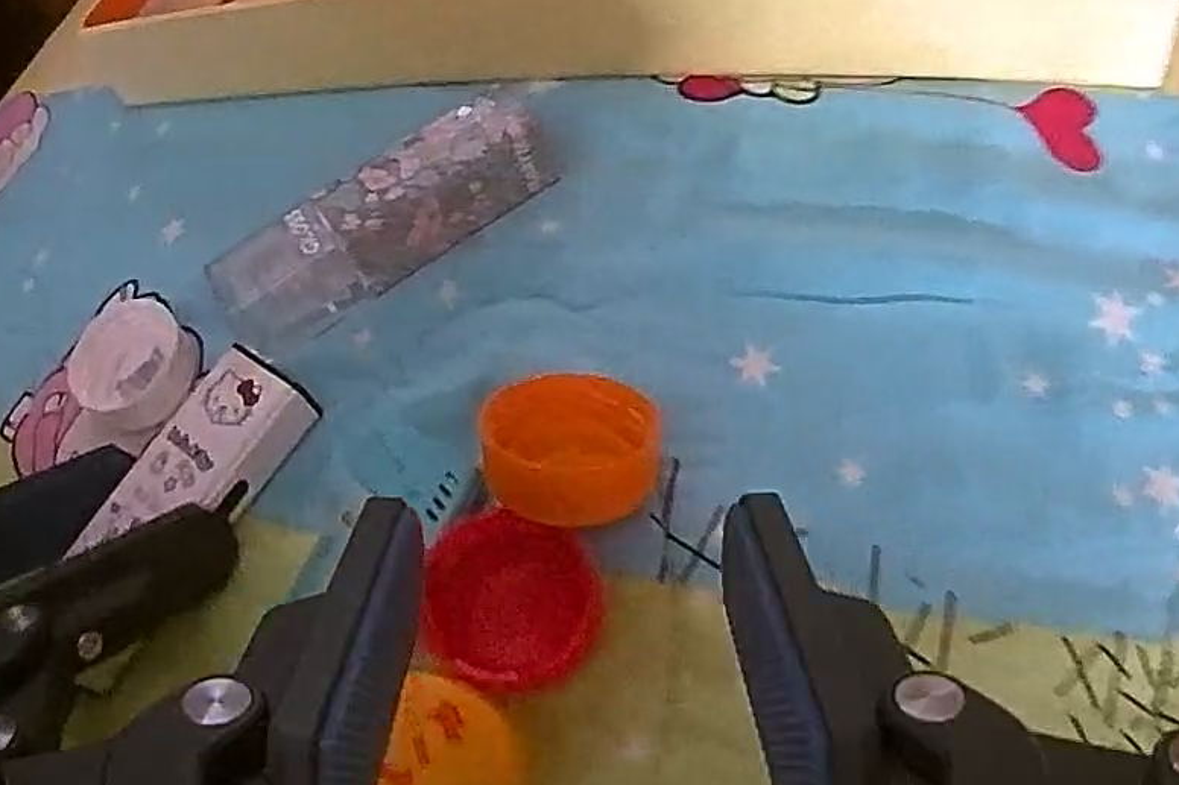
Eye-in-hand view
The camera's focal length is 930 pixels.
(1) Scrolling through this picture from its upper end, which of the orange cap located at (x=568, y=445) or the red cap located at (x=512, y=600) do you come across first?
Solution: the orange cap
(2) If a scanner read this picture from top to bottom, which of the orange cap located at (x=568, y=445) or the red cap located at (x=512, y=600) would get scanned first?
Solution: the orange cap
